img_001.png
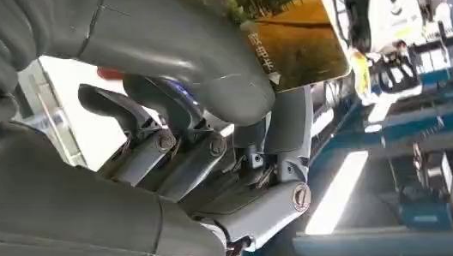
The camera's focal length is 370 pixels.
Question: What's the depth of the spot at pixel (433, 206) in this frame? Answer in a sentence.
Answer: The distance between the lens and the spot at pixel (433, 206) is 1.89 m.

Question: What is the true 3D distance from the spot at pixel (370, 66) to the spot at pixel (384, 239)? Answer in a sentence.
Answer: The spot at pixel (384, 239) lies at a distance from the spot at pixel (370, 66) of about 1.14 m.

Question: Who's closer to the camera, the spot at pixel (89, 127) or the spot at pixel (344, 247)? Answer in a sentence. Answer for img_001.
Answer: When the spot at pixel (89, 127) and the spot at pixel (344, 247) are compared by distance to the camera, the closer is the spot at pixel (344, 247).

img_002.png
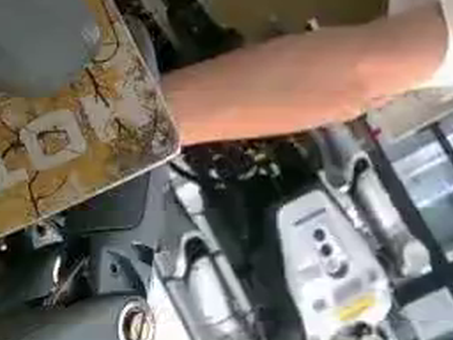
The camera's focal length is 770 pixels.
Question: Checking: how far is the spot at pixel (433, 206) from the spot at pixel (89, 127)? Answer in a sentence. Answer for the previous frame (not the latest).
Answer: The estimated distance from the spot at pixel (89, 127) to the spot at pixel (433, 206) is 2.78 m.

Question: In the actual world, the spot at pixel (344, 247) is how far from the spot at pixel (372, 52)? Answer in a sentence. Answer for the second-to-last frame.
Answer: The spot at pixel (344, 247) and the spot at pixel (372, 52) sit about 1.38 m from each other.

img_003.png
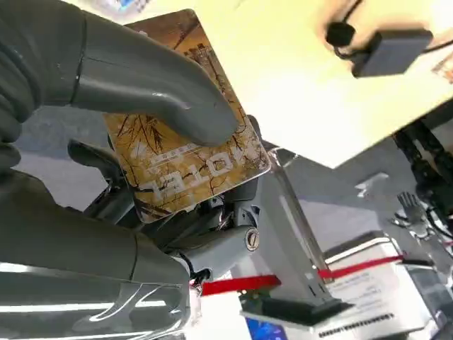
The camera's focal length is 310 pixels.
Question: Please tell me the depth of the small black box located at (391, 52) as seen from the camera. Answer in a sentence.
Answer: Along the camera's viewing axis, the small black box located at (391, 52) is 0.32 m out.

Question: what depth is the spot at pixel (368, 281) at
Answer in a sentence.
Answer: Relative to the camera, the spot at pixel (368, 281) sits at a depth of 6.87 m.

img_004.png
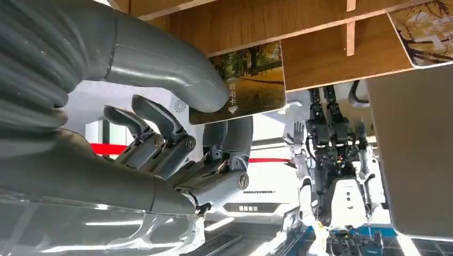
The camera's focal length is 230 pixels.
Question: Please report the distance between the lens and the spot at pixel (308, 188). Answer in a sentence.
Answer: In this image, the depth of the spot at pixel (308, 188) is roughly 1.85 m.

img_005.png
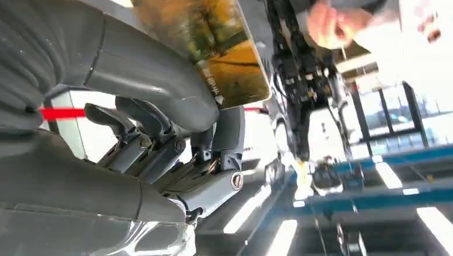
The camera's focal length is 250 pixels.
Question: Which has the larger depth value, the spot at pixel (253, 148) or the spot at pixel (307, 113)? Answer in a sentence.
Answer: Of the spot at pixel (253, 148) and the spot at pixel (307, 113), the one sitting further away is the spot at pixel (253, 148).

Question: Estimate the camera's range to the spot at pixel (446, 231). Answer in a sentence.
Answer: Judging by eye, the spot at pixel (446, 231) is 2.70 m from the camera.

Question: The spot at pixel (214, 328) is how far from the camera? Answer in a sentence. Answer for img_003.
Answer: From where the picture was taken, the spot at pixel (214, 328) is about 3.28 m away.

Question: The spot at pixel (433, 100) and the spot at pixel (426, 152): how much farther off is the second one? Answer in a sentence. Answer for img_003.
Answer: The extra depth of the spot at pixel (426, 152) over the spot at pixel (433, 100) is 1.52 m.

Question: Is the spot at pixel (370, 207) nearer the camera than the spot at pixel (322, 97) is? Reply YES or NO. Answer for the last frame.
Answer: NO

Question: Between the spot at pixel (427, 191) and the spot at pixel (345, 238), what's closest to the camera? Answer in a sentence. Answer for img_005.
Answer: Looking at the spot at pixel (427, 191) and the spot at pixel (345, 238), the camera sits closer to the spot at pixel (345, 238).

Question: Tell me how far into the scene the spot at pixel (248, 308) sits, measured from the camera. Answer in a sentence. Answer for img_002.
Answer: The depth of the spot at pixel (248, 308) is 2.03 m.

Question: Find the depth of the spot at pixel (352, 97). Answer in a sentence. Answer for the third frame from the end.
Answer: The distance from the camera to the spot at pixel (352, 97) comes out to 0.41 m.

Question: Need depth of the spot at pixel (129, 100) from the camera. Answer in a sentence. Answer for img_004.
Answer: The distance between the lens and the spot at pixel (129, 100) is 2.86 m.

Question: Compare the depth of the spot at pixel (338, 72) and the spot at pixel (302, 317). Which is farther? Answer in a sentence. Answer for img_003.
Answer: Of the spot at pixel (338, 72) and the spot at pixel (302, 317), the camera is farther from the spot at pixel (302, 317).

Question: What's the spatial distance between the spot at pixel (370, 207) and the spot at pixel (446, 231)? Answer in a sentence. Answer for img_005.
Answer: The distance of the spot at pixel (370, 207) from the spot at pixel (446, 231) is about 1.35 m.

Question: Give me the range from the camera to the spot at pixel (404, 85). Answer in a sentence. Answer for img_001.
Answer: From where the picture was taken, the spot at pixel (404, 85) is about 1.83 m away.

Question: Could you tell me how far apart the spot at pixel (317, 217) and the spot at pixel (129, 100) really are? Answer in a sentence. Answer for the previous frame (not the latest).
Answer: The spot at pixel (129, 100) lies at a distance from the spot at pixel (317, 217) of about 2.43 m.

